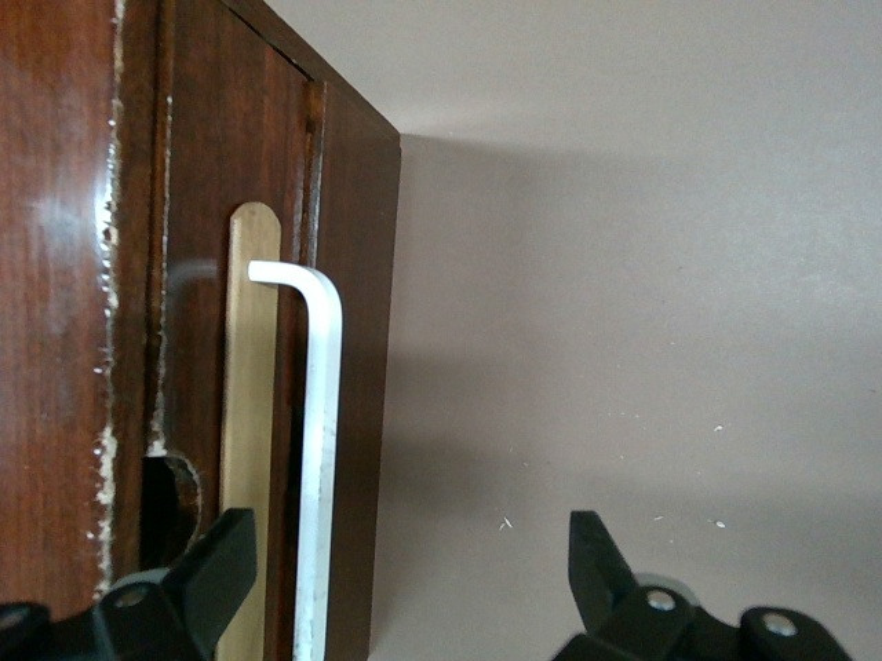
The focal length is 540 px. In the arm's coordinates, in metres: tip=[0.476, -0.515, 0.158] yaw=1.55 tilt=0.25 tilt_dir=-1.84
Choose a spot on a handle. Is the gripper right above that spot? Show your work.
Handle: at (320, 292)
Going straight down, the gripper lands at: (496, 428)
Error right in the image ≈ -0.035 m
Error up in the image ≈ 0.077 m
Image right, in the arm's axes = (cos(yaw), sin(yaw)) = (cos(1.55), sin(1.55)) = (0.021, 1.000)
Image up, in the arm's axes = (-sin(yaw), cos(yaw)) = (-1.000, 0.021)
Move = error right × image right + error up × image up = -0.035 × (0.021, 1.000) + 0.077 × (-1.000, 0.021) = (-0.078, -0.033) m
New position = tip + move = (0.476, -0.515) + (-0.078, -0.033) = (0.398, -0.548) m
Length of the move = √((-0.078)² + (-0.033)²) = 0.085 m
Lined up (within 0.02 m)? 0.085 ≥ 0.02, so no
